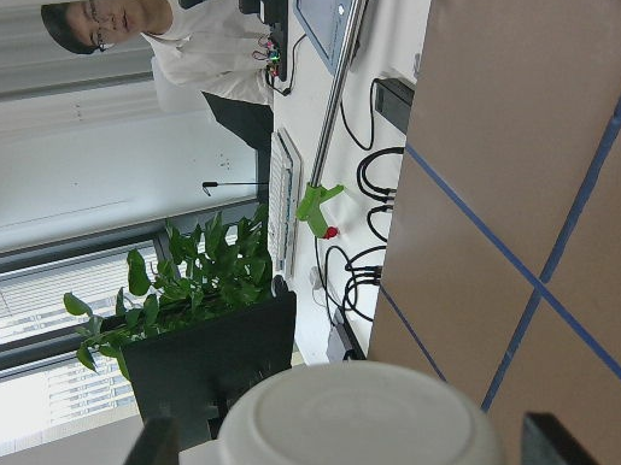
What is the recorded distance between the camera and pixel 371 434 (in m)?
0.114

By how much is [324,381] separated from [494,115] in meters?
0.424

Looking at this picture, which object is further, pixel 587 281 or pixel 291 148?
pixel 291 148

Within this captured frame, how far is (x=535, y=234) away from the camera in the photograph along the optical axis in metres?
0.485

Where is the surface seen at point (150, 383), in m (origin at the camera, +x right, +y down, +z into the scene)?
(-0.291, 0.274, 1.017)

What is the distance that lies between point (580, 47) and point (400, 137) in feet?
1.365

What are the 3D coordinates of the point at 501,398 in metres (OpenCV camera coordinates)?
(0.200, 0.174, 0.593)

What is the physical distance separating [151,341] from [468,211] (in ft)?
1.968

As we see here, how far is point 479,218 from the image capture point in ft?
1.825

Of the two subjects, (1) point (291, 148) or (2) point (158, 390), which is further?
(1) point (291, 148)

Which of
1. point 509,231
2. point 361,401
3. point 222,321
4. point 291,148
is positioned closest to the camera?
point 361,401

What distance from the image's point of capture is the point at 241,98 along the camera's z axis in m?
1.662

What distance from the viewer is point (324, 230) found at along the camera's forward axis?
1083 mm

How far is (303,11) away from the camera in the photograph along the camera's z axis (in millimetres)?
966

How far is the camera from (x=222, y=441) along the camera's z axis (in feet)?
0.389

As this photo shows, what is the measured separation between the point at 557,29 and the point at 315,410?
390 millimetres

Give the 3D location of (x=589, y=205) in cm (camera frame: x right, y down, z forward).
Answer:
(20.9, -2.0, 42.3)

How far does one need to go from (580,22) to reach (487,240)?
0.223 meters

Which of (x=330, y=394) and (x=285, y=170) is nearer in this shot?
(x=330, y=394)

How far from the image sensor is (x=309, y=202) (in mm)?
986

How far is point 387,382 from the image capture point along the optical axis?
0.127 meters

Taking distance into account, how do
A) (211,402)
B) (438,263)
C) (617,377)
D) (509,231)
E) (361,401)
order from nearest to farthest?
(361,401) → (617,377) → (509,231) → (438,263) → (211,402)

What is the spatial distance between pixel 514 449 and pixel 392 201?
1.152ft
